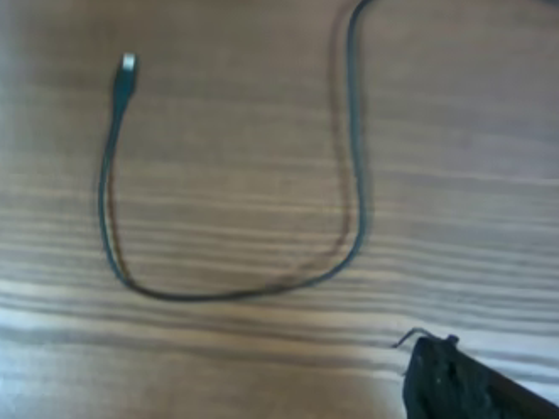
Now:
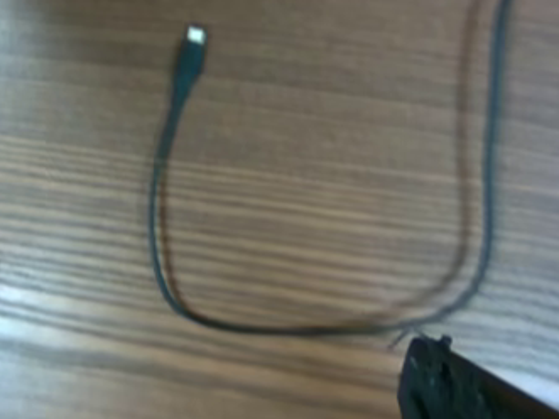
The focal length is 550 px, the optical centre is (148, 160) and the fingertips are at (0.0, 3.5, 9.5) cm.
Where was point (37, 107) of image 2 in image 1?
[5, 125]
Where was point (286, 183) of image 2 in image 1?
[206, 174]
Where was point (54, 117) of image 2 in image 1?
[19, 133]
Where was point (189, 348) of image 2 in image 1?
[140, 319]
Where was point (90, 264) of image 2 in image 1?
[53, 253]
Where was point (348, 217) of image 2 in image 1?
[257, 199]
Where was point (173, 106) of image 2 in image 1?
[114, 118]
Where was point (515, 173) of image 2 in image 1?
[378, 156]
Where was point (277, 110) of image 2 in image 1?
[195, 117]
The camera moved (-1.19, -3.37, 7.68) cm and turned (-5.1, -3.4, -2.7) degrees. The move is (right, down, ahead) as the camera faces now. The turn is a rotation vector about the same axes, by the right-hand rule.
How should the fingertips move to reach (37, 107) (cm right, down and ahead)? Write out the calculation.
Same point in image 1: (5, 125)
Lens distortion: small
Corrected for the turn = (5, 125) rotated by (5.1, 3.4, 2.7) degrees = (41, 70)
Parallax in y = 70 - 107 = -37 px
Pixels from centre = 70 - 160 = -90 px
Depth = (focal length × move down - pixels from centre × move ahead) / parallax = (550 × (-3.37) - (-90) × 7.68) / (-37) = (-1853.5 - (-691.2)) / (-37) = -1162.3 / (-37) = 31.4 cm
Right of the camera = (x - centre x) × depth / focal length = (37 - 148) × 31.4 / 550 = -6.3 cm
Down from the camera = (y - centre y) × depth / focal length = (107 - 160) × 31.4 / 550 = -3.0 cm
Offset = (right, down, depth) - fingertips = (-6.3, -3.0, 31.4) - (0.0, 3.5, 9.5) = (-6.3, -6.5, 21.9) cm
Would closing now pinch that exact spot? no
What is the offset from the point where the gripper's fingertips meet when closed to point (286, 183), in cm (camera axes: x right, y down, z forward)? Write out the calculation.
Same point in image 1: (206, 174)
Lens distortion: small
Corrected for the turn = (206, 174) rotated by (5.1, 3.4, 2.7) degrees = (240, 128)
Parallax in y = 128 - 183 = -55 px
Pixels from centre = 128 - 160 = -32 px
Depth = (focal length × move down - pixels from centre × move ahead) / parallax = (550 × (-3.37) - (-32) × 7.68) / (-55) = (-1853.5 - (-245.76)) / (-55) = -1607.74 / (-55) = 29.2 cm
Right of the camera = (x - centre x) × depth / focal length = (286 - 148) × 29.2 / 550 = 7.3 cm
Down from the camera = (y - centre y) × depth / focal length = (183 - 160) × 29.2 / 550 = 1.2 cm
Offset = (right, down, depth) - fingertips = (7.3, 1.2, 29.2) - (0.0, 3.5, 9.5) = (7.3, -2.3, 19.7) cm
Would closing now pinch that exact spot? no
